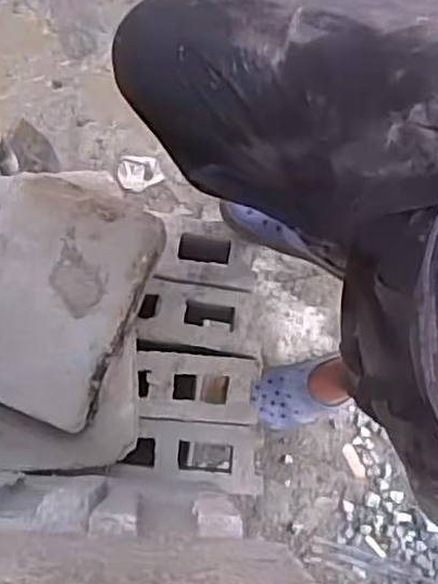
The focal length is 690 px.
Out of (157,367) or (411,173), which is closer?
(411,173)

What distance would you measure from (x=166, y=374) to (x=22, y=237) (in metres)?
0.313

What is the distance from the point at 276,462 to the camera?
1360mm

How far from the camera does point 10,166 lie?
41.77 inches

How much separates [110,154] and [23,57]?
292 mm

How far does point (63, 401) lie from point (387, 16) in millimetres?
521

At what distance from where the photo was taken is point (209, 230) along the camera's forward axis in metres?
1.048

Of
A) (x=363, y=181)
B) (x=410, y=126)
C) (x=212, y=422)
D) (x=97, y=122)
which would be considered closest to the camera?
(x=410, y=126)

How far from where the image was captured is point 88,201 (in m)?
0.825

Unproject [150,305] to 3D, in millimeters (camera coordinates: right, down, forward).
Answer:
(-103, 20, 1028)

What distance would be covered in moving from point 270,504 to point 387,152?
0.956 m

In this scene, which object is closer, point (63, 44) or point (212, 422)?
point (212, 422)

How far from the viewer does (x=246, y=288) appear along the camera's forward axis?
1048 mm

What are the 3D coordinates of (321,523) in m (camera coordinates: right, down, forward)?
(0.195, 0.443, 1.331)

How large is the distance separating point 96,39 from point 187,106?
3.411 feet

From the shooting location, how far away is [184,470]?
3.238 feet

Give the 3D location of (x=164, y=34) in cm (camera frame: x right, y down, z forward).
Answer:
(-4.5, -21.3, 56.3)

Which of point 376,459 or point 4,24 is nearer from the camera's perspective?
point 376,459

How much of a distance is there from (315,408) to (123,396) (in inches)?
21.82

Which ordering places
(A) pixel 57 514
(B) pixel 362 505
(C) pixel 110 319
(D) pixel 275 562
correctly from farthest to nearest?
(B) pixel 362 505, (C) pixel 110 319, (A) pixel 57 514, (D) pixel 275 562

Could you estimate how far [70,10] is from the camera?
149.1 cm

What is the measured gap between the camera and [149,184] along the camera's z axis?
1.454 meters

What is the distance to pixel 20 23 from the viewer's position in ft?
4.931
